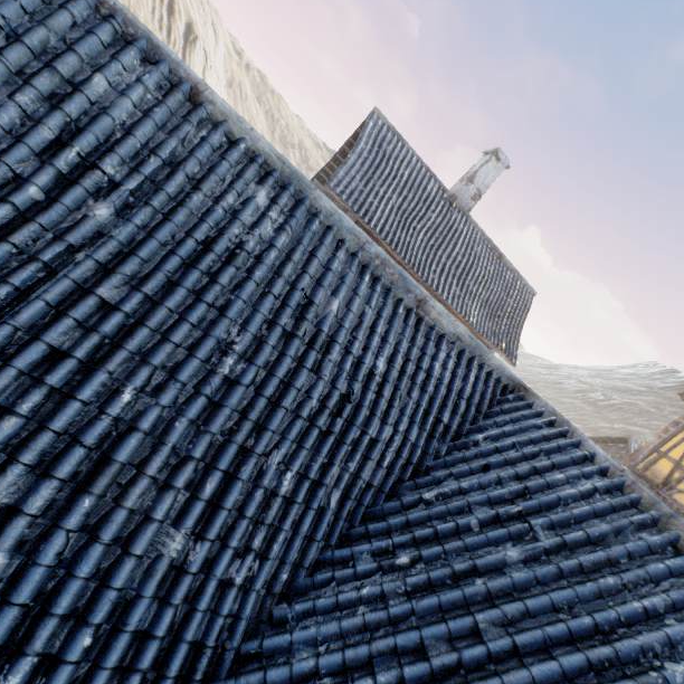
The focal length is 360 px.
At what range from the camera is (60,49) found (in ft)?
8.42

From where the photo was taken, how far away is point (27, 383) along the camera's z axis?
2.28 m

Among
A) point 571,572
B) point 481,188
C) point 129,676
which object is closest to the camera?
point 129,676

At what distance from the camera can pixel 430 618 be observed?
2690 mm

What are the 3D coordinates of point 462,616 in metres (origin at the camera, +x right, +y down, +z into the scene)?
(0.90, 2.04, 2.64)

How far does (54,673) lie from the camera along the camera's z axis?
6.59ft

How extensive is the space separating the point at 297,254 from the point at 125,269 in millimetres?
1396

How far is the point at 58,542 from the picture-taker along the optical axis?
2158 mm

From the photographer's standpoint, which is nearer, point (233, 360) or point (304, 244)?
point (233, 360)

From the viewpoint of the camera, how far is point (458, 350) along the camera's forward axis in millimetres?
4466

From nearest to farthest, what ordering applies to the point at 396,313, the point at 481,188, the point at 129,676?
the point at 129,676 < the point at 396,313 < the point at 481,188

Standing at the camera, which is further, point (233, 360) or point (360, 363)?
point (360, 363)

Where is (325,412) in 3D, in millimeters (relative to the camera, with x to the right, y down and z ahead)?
(-149, 657, 3310)

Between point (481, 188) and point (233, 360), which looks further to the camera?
point (481, 188)

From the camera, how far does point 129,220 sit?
2.67 m

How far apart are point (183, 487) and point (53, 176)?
7.74ft

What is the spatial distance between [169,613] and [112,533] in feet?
2.19

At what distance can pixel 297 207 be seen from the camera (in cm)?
341

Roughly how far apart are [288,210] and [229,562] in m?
3.03

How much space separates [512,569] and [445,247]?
468 inches

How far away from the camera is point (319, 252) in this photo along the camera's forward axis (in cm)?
346

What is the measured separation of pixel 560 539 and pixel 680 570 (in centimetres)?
79

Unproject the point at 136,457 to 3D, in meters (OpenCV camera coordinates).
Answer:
(-1.46, 0.82, 2.55)
